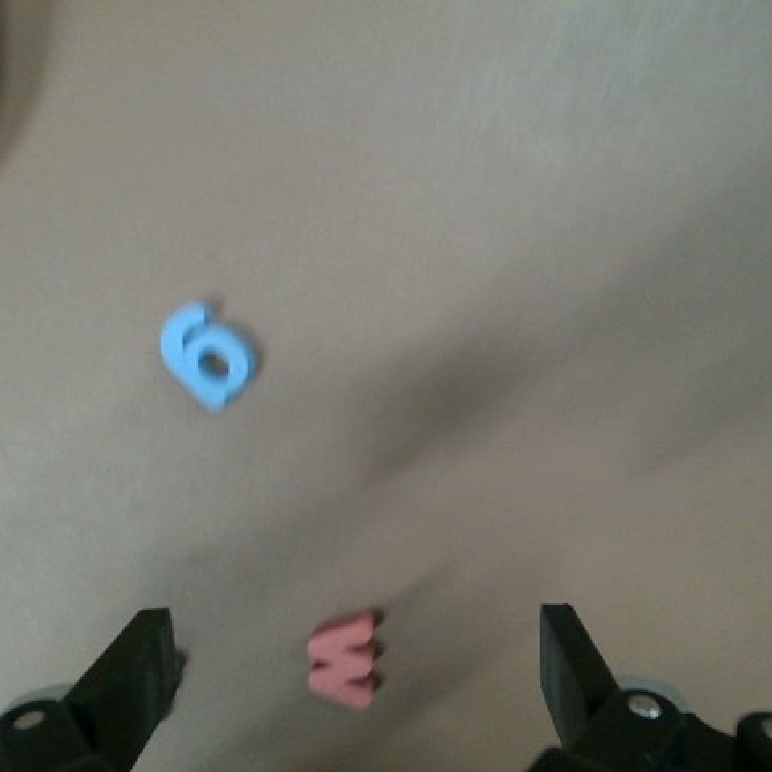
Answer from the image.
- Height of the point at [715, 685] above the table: 0 cm
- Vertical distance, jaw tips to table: 6 cm
